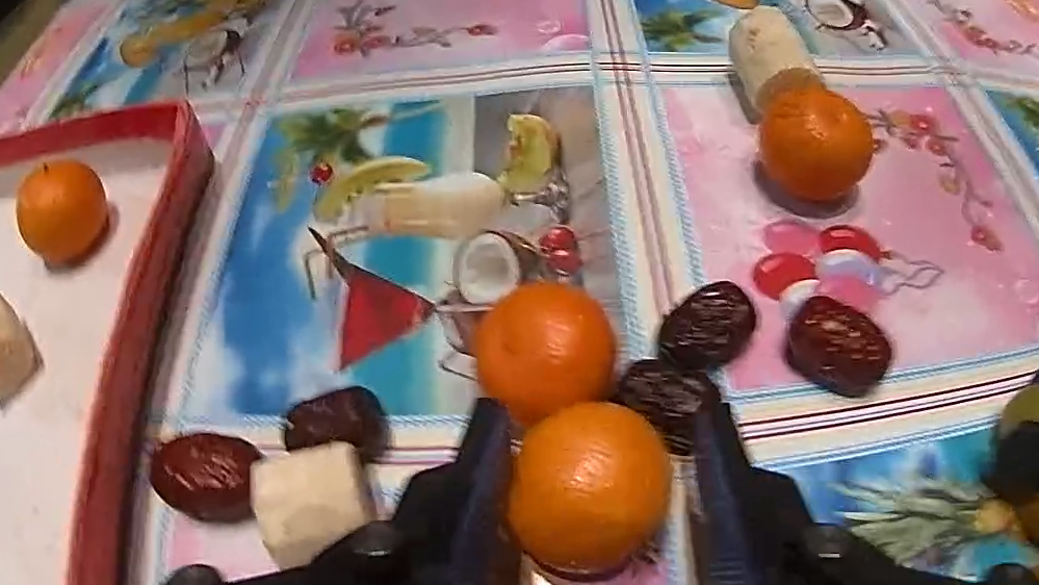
Estimate depth: the round orange at pixel [590, 471]. [inches]

approx. 4.5 inches

In this image, is the mandarin at pixel [815, 137] narrower than 3 inches?

yes

the depth at the mandarin at pixel [815, 137] in inches?

approx. 7.1 inches

